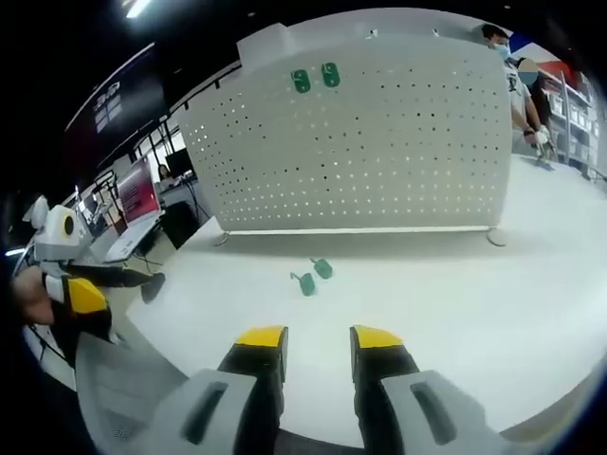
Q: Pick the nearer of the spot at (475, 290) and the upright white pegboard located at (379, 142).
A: The spot at (475, 290) is closest.
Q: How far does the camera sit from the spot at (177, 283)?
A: The camera is 40.9 centimeters from the spot at (177, 283).
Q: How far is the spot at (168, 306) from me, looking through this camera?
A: It's 34.5 centimeters away.
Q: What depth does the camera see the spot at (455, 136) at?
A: 24.8 centimeters.
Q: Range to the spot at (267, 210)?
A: 45.9 centimeters from the camera.
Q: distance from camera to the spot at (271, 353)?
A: It's 7.2 centimeters away.
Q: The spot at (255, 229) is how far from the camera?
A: It's 51.1 centimeters away.
